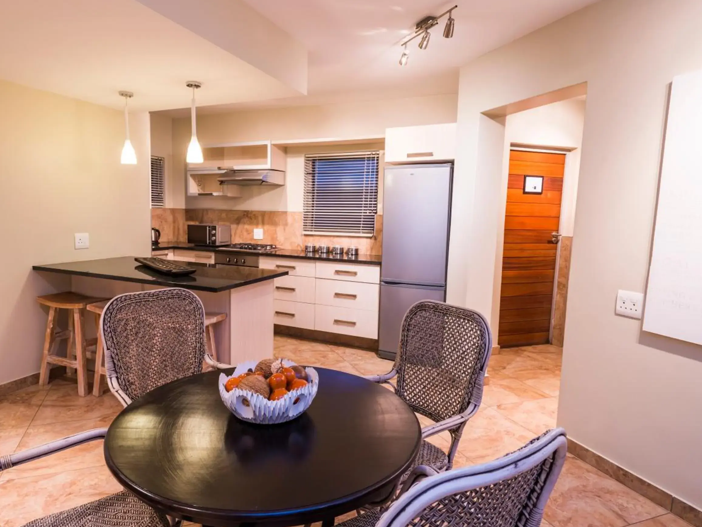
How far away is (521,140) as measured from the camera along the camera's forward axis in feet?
13.8

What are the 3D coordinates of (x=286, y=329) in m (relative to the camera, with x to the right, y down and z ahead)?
(-0.73, 0.74, 4.80)

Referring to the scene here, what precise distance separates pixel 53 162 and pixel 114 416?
197 cm

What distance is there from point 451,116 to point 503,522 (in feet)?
13.1

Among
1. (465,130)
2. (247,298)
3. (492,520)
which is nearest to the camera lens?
(492,520)

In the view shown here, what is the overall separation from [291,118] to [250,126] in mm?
564

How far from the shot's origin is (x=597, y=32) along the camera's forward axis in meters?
2.46

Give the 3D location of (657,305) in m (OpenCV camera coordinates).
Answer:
(1.43, 0.20, 2.17)

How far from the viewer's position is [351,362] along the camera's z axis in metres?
3.97

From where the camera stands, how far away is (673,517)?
2127 mm

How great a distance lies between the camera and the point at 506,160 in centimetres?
423

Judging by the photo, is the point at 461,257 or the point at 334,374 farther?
the point at 461,257

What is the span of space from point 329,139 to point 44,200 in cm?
273

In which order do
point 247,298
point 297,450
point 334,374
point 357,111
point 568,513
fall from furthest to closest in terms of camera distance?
point 357,111
point 247,298
point 568,513
point 334,374
point 297,450

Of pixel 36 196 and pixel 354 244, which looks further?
pixel 354 244

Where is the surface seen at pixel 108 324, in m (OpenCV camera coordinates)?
(-0.97, 0.24, 1.65)

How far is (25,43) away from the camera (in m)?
2.13

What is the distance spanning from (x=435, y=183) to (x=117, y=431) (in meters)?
3.15

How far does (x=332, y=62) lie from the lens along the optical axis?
3424 millimetres

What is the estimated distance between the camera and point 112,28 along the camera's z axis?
1.97 metres

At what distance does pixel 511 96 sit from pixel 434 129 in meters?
0.83

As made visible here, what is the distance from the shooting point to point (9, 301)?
294 centimetres

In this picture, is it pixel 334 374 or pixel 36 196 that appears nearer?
pixel 334 374
